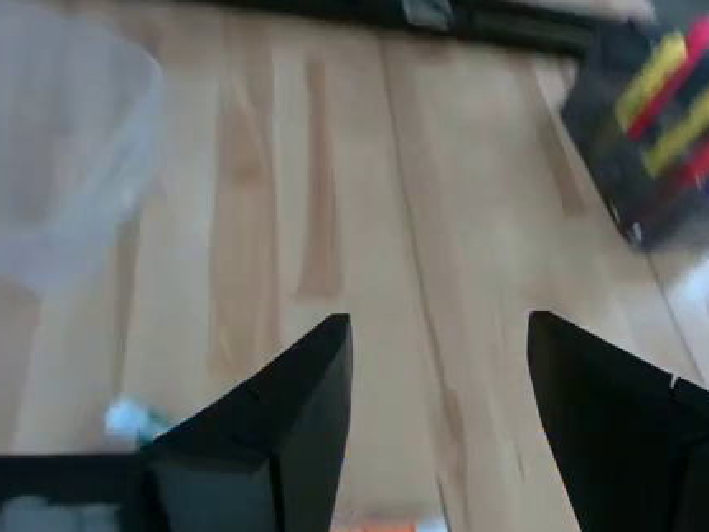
The yellow marker near x=670, y=55 appears at a camera distance of 41.7 cm.
To line the gripper up with the yellow marker near x=670, y=55, it needs to move 20.0 cm to the right.
The up/down offset of the yellow marker near x=670, y=55 from the tool axis, in the gripper frame, is 5.2 cm up.
